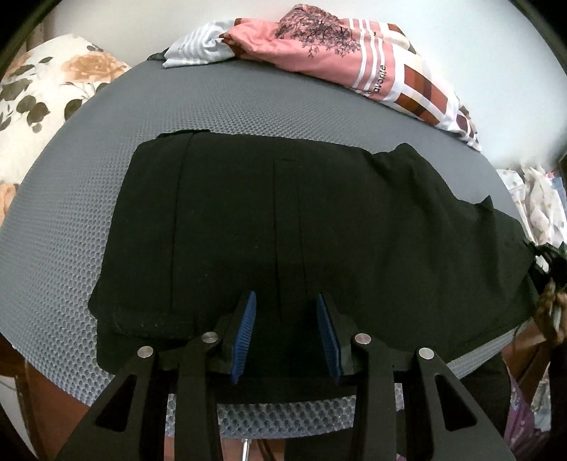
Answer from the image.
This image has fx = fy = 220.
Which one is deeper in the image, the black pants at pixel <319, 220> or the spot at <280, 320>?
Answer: I'd go with the black pants at pixel <319, 220>.
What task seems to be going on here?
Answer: Folding or laying out pants
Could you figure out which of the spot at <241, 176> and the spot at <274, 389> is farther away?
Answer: It's the spot at <241, 176>.
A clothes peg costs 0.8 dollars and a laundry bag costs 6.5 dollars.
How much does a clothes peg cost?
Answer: A clothes peg costs 0.8 dollars.
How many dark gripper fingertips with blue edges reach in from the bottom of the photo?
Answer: There are two of them.
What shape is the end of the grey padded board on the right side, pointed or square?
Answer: It narrows to a rounded point.
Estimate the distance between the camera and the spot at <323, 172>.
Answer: Looks like 6.6 inches.
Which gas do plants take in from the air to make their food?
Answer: Plants take in carbon dioxide.
